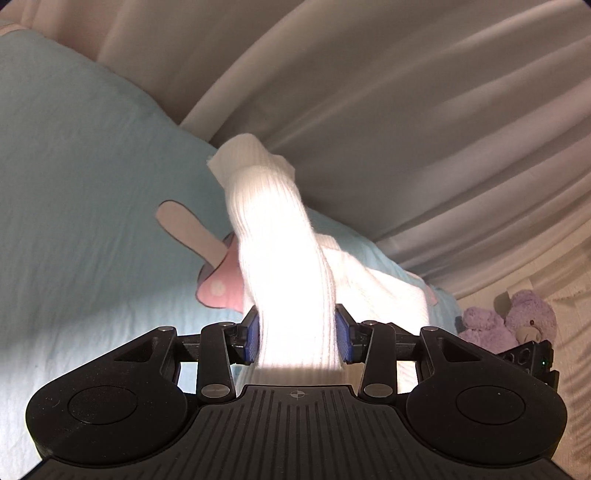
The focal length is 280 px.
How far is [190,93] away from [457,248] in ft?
2.302

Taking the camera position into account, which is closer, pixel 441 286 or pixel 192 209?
pixel 192 209

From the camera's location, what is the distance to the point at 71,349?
140 mm

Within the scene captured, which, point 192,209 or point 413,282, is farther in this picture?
point 413,282

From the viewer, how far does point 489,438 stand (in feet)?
0.117

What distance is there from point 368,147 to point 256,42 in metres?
0.237

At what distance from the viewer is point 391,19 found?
24.2 centimetres

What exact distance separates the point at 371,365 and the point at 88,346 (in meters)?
0.199

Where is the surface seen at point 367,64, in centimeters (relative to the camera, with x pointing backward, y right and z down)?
(-30.0, 9.5, -23.9)

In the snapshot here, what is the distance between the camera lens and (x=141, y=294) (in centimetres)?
20.1

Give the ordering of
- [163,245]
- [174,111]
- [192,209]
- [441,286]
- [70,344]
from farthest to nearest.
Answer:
[441,286] → [174,111] → [192,209] → [163,245] → [70,344]

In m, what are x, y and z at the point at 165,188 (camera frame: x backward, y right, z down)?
(-0.269, -0.141, -0.059)

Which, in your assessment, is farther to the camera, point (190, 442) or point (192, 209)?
point (192, 209)

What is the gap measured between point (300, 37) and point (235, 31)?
0.270ft

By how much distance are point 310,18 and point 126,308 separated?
365 mm

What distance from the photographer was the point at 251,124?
391 mm

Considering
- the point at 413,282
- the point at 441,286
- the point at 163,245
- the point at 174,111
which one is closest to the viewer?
the point at 163,245

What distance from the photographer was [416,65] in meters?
0.286

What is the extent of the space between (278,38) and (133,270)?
1.007ft

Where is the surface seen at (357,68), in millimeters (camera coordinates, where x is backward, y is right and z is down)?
(-307, 83, -234)

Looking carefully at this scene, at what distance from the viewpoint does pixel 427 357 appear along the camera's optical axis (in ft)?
0.244

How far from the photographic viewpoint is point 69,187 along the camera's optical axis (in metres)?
0.186

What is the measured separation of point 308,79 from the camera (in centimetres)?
32.6
